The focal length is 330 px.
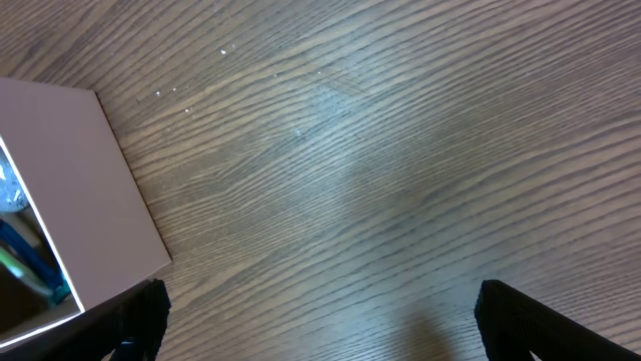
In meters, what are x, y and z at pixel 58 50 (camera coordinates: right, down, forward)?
(-0.256, -0.127, 0.318)

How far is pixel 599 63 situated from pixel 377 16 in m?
0.169

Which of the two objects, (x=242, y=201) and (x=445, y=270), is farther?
(x=242, y=201)

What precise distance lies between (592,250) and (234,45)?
1.124ft

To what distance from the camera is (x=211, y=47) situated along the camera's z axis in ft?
0.953

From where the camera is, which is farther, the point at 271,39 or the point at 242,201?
the point at 242,201

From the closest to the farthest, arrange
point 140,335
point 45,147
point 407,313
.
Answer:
point 140,335, point 45,147, point 407,313

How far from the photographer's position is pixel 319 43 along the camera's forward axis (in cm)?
27.3

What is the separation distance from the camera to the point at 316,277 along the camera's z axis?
11.91 inches

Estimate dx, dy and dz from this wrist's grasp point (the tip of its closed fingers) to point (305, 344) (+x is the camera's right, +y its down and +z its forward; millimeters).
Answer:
(-11, 125, 219)

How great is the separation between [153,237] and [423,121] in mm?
273

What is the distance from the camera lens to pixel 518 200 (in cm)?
26.3

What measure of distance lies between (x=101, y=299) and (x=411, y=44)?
31.0cm

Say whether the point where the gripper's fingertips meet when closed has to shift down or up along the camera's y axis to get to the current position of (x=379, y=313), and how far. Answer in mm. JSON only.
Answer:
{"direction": "down", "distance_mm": 88}

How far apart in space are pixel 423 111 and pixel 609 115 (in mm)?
136

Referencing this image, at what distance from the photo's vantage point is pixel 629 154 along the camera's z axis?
244 mm

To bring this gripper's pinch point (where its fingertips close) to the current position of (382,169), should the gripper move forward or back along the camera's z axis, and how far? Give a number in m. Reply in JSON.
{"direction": "forward", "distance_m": 0.184}

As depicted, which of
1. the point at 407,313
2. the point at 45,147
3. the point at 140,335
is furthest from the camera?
the point at 407,313

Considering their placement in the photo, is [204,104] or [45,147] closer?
[45,147]

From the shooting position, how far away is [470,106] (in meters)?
0.259

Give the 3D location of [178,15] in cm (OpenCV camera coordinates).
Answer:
(-12.6, -14.8, 29.2)

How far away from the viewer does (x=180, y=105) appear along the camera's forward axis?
303mm

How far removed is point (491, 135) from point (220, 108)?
23.3 cm

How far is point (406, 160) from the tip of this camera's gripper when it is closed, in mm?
200

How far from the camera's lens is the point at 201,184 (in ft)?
1.019

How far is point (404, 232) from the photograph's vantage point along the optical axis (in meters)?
0.282

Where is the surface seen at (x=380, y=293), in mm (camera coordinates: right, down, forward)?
(57, 103, 294)
